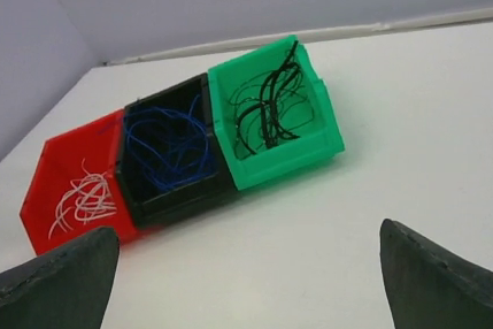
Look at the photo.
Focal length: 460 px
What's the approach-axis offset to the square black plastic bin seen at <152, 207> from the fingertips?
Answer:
204 mm.
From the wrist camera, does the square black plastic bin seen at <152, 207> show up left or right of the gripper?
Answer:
Left.
